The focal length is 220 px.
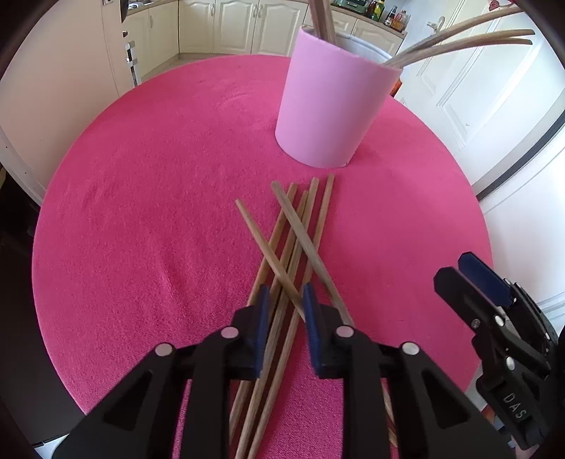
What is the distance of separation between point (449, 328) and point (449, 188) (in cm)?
18.4

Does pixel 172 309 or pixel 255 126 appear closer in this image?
pixel 172 309

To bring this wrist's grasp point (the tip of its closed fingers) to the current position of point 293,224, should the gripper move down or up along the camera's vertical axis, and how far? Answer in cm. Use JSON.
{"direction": "up", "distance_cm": 4.4}

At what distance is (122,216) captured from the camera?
0.14m

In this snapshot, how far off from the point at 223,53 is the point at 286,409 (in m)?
2.40

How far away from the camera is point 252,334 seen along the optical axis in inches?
3.11

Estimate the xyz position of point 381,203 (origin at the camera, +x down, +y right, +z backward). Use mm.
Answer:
(-31, 89, -186)

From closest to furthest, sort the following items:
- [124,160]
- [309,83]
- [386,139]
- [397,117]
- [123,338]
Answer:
[123,338], [309,83], [124,160], [386,139], [397,117]

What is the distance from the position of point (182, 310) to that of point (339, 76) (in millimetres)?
182

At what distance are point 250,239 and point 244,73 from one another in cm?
25.6

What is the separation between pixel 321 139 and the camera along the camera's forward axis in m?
0.16

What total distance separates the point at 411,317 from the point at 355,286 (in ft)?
0.20

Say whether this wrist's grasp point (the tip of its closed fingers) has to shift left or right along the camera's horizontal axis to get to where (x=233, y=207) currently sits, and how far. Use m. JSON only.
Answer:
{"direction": "left", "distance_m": 0.037}

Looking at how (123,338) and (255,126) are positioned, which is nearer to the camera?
(123,338)

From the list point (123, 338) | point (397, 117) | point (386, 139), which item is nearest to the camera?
point (123, 338)

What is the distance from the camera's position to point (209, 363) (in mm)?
61

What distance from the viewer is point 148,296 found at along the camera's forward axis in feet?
0.40

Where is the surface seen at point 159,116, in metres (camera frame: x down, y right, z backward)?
(-0.133, -0.138, -0.185)

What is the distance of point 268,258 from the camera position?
0.14 m

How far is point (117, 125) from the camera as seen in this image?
0.17 metres

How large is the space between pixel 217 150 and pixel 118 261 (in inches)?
4.89

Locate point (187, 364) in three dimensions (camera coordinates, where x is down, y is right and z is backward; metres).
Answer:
(0.048, -0.036, -0.066)

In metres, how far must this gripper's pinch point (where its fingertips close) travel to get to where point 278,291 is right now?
0.009

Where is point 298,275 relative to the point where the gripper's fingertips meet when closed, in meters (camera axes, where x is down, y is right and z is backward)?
(-0.009, 0.010, -0.015)

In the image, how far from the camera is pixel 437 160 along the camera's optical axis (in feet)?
0.81

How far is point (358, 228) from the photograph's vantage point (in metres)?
0.17
